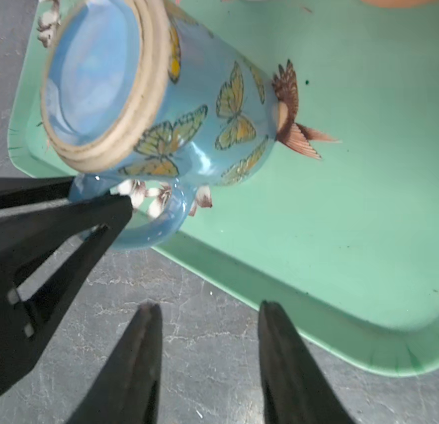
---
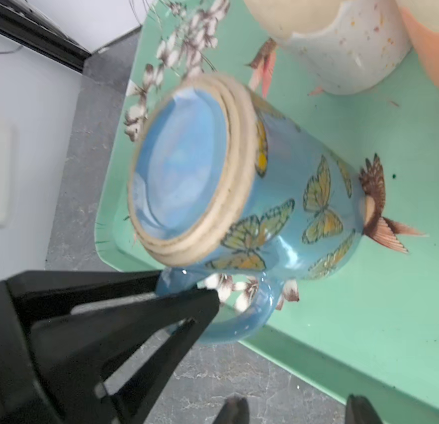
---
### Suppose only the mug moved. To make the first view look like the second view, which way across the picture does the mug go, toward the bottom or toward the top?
toward the bottom

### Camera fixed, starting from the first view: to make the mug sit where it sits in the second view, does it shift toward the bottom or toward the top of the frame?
toward the bottom

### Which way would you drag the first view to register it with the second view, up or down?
down

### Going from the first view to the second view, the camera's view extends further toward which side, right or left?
left

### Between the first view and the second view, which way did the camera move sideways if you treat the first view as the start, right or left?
left

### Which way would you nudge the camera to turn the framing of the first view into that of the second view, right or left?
left

